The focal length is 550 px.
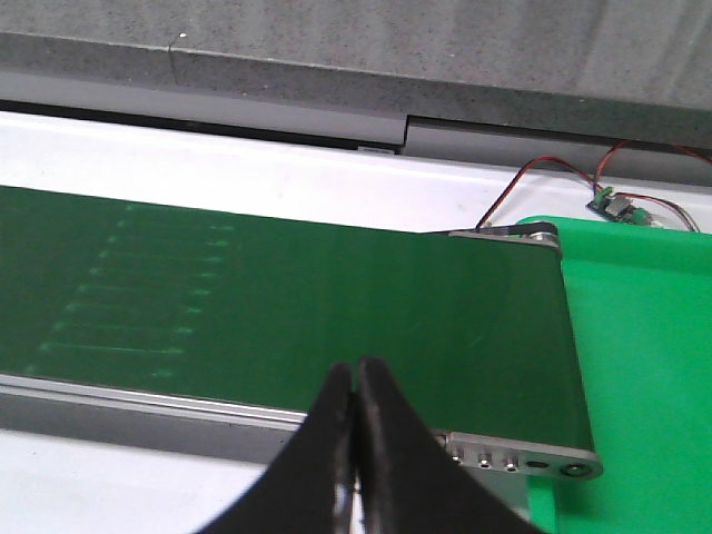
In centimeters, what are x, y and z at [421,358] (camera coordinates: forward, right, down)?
(32.2, 4.0, 6.2)

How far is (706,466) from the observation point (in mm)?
352

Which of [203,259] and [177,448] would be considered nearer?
[177,448]

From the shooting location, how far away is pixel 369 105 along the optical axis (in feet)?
1.71

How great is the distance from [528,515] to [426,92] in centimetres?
35.3

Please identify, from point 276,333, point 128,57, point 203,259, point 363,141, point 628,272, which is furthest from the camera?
point 363,141

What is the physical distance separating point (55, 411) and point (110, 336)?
0.05 m

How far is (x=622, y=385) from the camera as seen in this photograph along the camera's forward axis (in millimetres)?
392

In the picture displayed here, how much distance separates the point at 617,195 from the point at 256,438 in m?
0.41

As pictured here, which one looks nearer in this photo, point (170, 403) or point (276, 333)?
point (170, 403)

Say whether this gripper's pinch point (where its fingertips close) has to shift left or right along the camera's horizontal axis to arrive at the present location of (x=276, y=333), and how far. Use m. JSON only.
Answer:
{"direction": "left", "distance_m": 0.049}

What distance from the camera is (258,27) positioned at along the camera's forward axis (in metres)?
0.55

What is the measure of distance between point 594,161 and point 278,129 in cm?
32.6

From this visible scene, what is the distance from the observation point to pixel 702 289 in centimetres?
46.0

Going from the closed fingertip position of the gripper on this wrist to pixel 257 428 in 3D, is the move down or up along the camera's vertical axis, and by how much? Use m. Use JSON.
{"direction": "down", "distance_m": 0.063}

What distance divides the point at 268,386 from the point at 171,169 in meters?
0.31

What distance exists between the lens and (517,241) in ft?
1.28

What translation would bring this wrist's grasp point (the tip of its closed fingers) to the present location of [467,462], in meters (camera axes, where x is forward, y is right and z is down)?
(0.176, 0.058, 0.079)

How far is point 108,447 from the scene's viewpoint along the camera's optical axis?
341 millimetres

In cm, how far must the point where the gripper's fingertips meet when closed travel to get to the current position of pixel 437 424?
19.2

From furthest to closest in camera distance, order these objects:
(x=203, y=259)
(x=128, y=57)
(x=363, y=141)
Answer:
(x=363, y=141), (x=128, y=57), (x=203, y=259)

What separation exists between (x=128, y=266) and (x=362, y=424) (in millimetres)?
308

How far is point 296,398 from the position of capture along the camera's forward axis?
30.1cm

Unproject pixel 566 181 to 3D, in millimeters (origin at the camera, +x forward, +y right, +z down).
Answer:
(556, 217, -73)

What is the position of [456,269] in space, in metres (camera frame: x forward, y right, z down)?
(0.372, 0.071, 0.011)

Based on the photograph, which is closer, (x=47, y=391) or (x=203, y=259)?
(x=47, y=391)

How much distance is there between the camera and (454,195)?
533 mm
